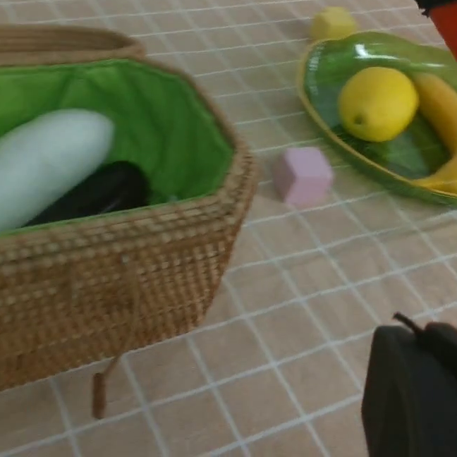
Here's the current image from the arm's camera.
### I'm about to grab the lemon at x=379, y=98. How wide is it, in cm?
7.4 cm

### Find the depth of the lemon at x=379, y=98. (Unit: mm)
589 mm

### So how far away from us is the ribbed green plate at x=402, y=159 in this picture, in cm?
63.1 cm

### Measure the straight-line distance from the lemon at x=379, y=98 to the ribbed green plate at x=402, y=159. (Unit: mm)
77 mm

